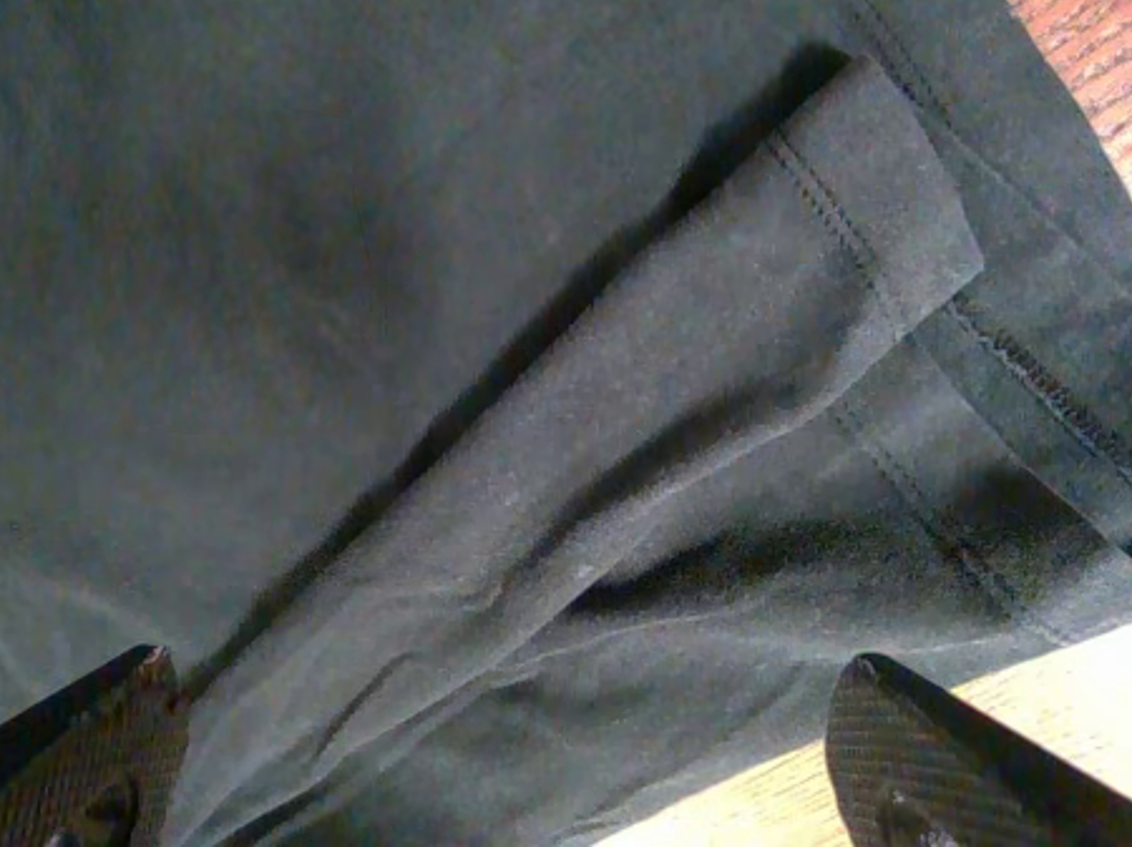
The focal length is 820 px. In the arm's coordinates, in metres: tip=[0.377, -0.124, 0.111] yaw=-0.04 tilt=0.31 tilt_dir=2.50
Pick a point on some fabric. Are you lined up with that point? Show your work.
Fabric: at (509, 335)
Spot straight below the gripper: (625, 421)
Error right in the picture ~ -0.031 m
Error up in the picture ~ 0.019 m
Picture right, in the arm's axes = (cos(yaw), sin(yaw)) = (cos(-0.04), sin(-0.04)) = (0.999, -0.040)
Picture up, in the arm's axes = (-sin(yaw), cos(yaw)) = (0.040, 0.999)
Move = error right * picture right + error up * picture up = -0.031 * (0.999, -0.040) + 0.019 * (0.040, 0.999) = (-0.030, 0.020) m
Goal = tip + move = (0.377, -0.124) + (-0.030, 0.020) = (0.347, -0.104) m
Length of the move = sqrt((-0.030)**2 + 0.020**2) = 0.036 m
Lined up (within 0.02 m)? 0.036 >= 0.02, so no
